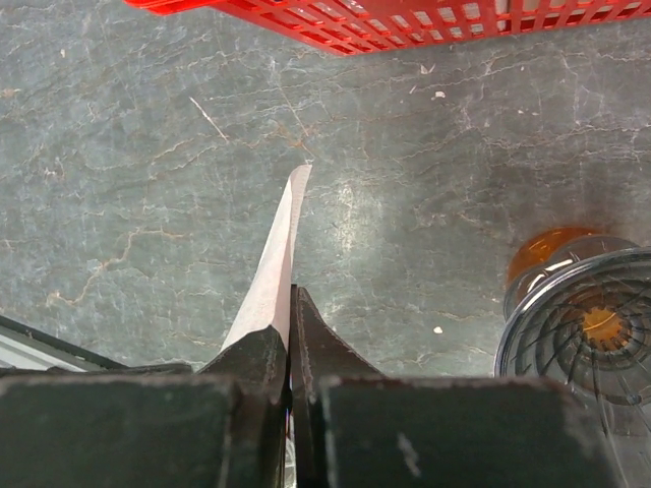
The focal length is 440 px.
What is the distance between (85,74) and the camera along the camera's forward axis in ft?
1.653

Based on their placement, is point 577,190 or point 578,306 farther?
point 577,190

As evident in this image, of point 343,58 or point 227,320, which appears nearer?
point 343,58

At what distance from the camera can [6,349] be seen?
0.614 meters

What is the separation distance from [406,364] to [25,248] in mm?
529

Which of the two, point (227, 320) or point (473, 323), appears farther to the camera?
point (227, 320)

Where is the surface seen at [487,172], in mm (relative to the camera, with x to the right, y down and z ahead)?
(132, -59, 369)

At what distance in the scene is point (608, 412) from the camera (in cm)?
20.9

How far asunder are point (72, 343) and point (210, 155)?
335 millimetres

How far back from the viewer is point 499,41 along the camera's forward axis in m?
0.354

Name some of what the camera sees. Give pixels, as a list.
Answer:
- coffee filter (278, 245)

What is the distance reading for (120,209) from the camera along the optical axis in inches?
20.05

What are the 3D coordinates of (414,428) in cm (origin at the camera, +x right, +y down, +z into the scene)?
(0.6, 1.3, 3.2)

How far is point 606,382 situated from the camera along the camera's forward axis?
221 mm

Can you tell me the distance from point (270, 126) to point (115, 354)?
1.154 feet

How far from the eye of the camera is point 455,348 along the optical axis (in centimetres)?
39.5

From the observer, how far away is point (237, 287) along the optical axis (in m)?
0.465

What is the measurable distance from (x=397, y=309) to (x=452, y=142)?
154 mm
